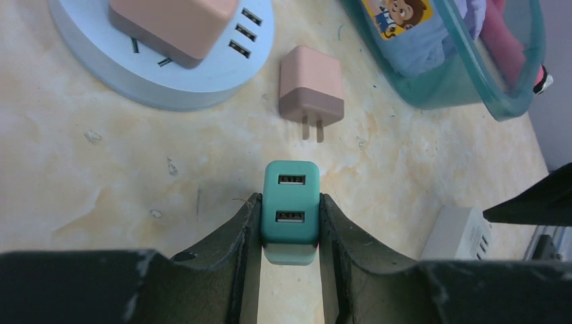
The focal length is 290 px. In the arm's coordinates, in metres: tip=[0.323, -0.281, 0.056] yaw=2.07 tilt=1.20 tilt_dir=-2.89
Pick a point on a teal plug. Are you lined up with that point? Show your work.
Teal plug: at (291, 212)
Where the gripper would land if lowered vertically: (256, 207)
Gap right in the image ≈ -0.011 m, after correcting for the viewing angle (in raw pixels, the point is right of the landing spot)
Gap up in the image ≈ -0.008 m
Image right, in the arm's axes = (cos(yaw), sin(yaw)) = (cos(2.07), sin(2.07)) = (-0.479, 0.878)
Image up, in the arm's axes = (-sin(yaw), cos(yaw)) = (-0.878, -0.479)
Move = gap right × image right + gap up × image up = -0.011 × (-0.479, 0.878) + (-0.008) × (-0.878, -0.479) = (0.012, -0.006) m
New position = tip + move = (0.323, -0.281) + (0.012, -0.006) = (0.335, -0.287) m
Distance to move = √(0.012² + (-0.006)²) = 0.013 m
Lined up (within 0.02 m)? 0.013 < 0.02, so yes
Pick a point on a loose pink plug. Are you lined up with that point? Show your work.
Loose pink plug: at (311, 90)
Where the gripper would land if lowered vertically: (256, 207)
Gap right in the image ≈ 0.022 m
Gap up in the image ≈ 0.074 m
Image right, in the arm's axes = (cos(yaw), sin(yaw)) = (cos(2.07), sin(2.07)) = (-0.479, 0.878)
Image up, in the arm's axes = (-sin(yaw), cos(yaw)) = (-0.878, -0.479)
Move = gap right × image right + gap up × image up = 0.022 × (-0.479, 0.878) + 0.074 × (-0.878, -0.479) = (-0.076, -0.016) m
New position = tip + move = (0.323, -0.281) + (-0.076, -0.016) = (0.247, -0.297) m
Distance to move = √((-0.076)² + (-0.016)²) = 0.078 m
Lined up (within 0.02 m)? 0.078 ≥ 0.02, so no
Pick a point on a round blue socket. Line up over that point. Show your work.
Round blue socket: at (162, 61)
Where the gripper would land if lowered vertically: (256, 207)
Gap right in the image ≈ -0.067 m
Gap up in the image ≈ 0.061 m
Image right, in the arm's axes = (cos(yaw), sin(yaw)) = (cos(2.07), sin(2.07)) = (-0.479, 0.878)
Image up, in the arm's axes = (-sin(yaw), cos(yaw)) = (-0.878, -0.479)
Move = gap right × image right + gap up × image up = -0.067 × (-0.479, 0.878) + 0.061 × (-0.878, -0.479) = (-0.021, -0.088) m
New position = tip + move = (0.323, -0.281) + (-0.021, -0.088) = (0.302, -0.369) m
Distance to move = √((-0.021)² + (-0.088)²) = 0.090 m
Lined up to begin with (within 0.02 m)? 0.090 ≥ 0.02, so no
